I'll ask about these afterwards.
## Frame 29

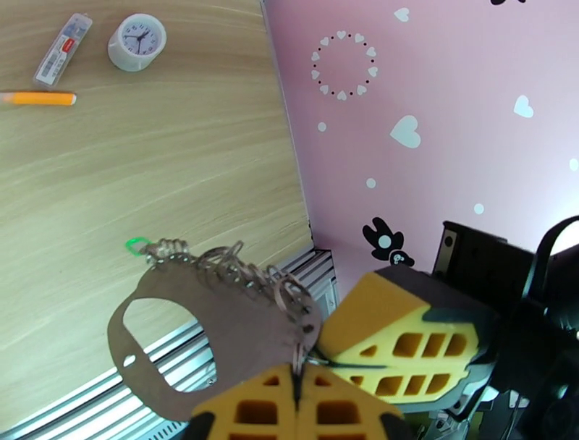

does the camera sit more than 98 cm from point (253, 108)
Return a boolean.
False
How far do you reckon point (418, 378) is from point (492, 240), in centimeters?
Looks like 7.0 cm.
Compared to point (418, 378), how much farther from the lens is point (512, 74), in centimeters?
About 31.4 cm.
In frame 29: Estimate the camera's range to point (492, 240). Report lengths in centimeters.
About 11.8 cm.
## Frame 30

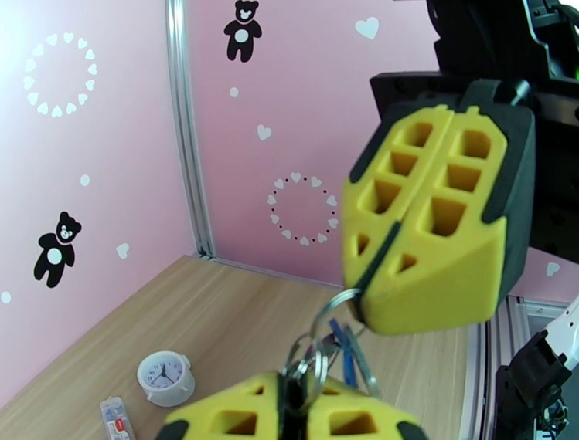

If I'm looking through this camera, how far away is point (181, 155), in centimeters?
Roughly 78.1 cm.
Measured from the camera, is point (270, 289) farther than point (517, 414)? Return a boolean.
True
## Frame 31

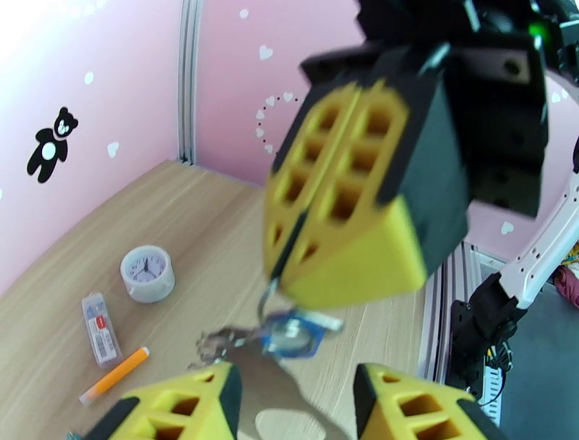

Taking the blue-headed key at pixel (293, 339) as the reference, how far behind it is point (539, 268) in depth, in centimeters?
Looks like 20.1 cm.
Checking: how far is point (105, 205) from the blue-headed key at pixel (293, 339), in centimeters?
65.9 cm
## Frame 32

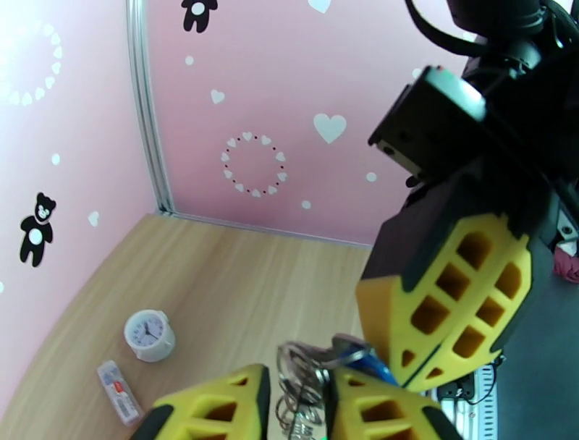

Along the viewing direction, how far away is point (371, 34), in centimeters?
That's 47.7 cm.
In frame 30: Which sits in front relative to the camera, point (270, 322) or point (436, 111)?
Going with point (436, 111).
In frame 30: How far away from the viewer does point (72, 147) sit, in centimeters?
Looks like 50.5 cm.
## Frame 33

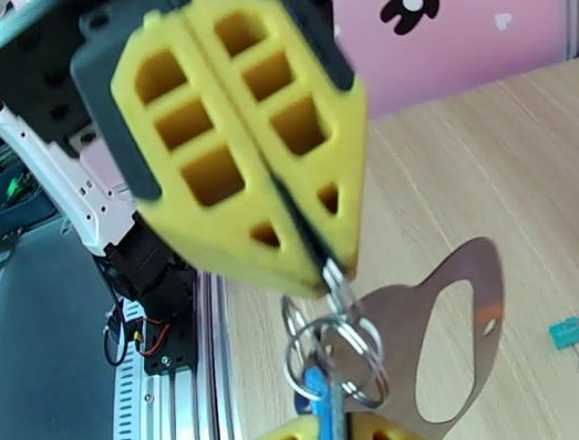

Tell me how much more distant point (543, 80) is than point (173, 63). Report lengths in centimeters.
Depth difference is 59.2 cm.
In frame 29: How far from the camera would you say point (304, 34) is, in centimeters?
I'd estimate 63.3 cm.
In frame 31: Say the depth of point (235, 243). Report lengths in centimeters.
It's about 54.6 cm away.
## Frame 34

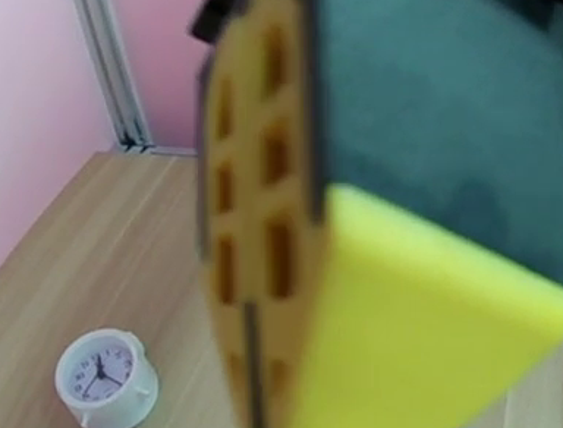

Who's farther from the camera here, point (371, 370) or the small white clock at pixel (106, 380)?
The small white clock at pixel (106, 380), I'd say.
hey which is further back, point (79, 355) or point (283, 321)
Point (79, 355), it's more distant.
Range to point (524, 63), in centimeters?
That's 6.7 cm.
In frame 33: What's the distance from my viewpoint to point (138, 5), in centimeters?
I'd estimate 9.0 cm.
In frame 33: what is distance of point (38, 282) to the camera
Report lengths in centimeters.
I'd estimate 71.6 cm.
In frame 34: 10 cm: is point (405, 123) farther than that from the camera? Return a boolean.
False
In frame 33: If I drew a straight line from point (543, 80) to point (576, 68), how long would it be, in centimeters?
Just about 8.9 cm.
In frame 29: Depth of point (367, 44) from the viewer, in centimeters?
I'd estimate 56.4 cm.
